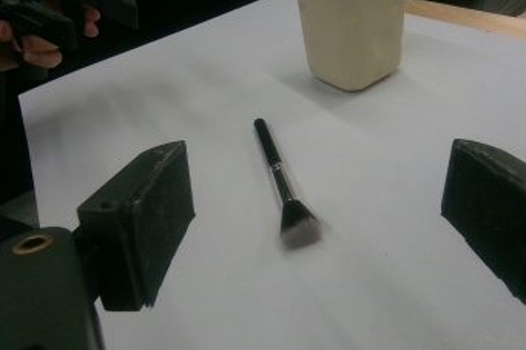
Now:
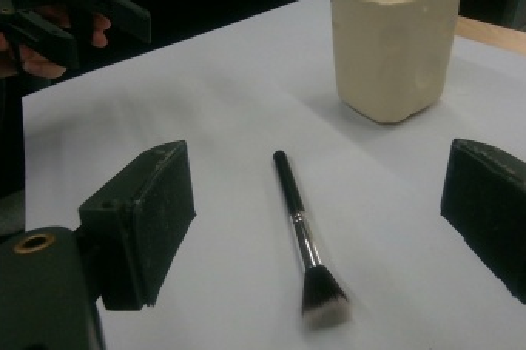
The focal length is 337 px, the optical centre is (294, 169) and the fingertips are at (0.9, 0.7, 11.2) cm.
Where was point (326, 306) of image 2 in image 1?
[299, 225]
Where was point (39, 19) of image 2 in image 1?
[41, 7]
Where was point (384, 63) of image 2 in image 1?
[344, 36]
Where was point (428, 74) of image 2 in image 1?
[384, 45]
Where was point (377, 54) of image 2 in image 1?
[337, 28]
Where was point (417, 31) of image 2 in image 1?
[369, 6]
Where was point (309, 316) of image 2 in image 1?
[286, 235]
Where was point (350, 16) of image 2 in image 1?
out of view
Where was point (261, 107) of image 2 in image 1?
[241, 86]
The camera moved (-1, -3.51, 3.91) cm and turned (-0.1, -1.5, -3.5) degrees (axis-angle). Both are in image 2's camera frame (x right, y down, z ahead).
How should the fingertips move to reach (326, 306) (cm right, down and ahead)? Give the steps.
Match in image 1: (299, 225)
Lens distortion: small
Corrected for the turn = (299, 225) rotated by (0.1, 1.5, 3.5) degrees = (304, 225)
Shift in y = 225 - 306 = -81 px
Pixels from centre = 225 - 169 = 56 px
Depth = (focal length * move down - pixels from centre * move ahead) / shift = (337 * (-3.51) - 56 * 3.91) / (-81) = (-1182.87 - 218.96) / (-81) = -1401.83 / (-81) = 17.3 cm
Right of the camera = (x - centre x) * depth / focal length = (326 - 294) * 17.3 / 337 = 1.6 cm
Down from the camera = (y - centre y) * depth / focal length = (306 - 169) * 17.3 / 337 = 7.0 cm
Offset = (right, down, depth) - fingertips = (1.6, 7.0, 17.3) - (0.9, 0.7, 11.2) = (0.7, 6.3, 6.1) cm
Between the fingers? no
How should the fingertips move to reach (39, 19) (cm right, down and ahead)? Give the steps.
Match in image 1: (41, 7)
Lens distortion: small
Corrected for the turn = (41, 7) rotated by (0.1, 1.5, 3.5) degrees = (64, -5)
Shift in x = 64 - 39 = 25 px
Pixels from centre = 64 - 294 = -230 px
Depth = (focal length * move right - pixels from centre * move ahead) / shift = (337 * (-1) - (-230) * 3.91) / 25 = (-337 - (-899.3)) / 25 = 562.3 / 25 = 22.5 cm
Right of the camera ~ -17.2 cm
Down from the camera ~ -10.2 cm
Offset = (right, down, depth) - fingertips = (-17.2, -10.2, 22.5) - (0.9, 0.7, 11.2) = (-18.1, -10.9, 11.3) cm
Between the fingers? no
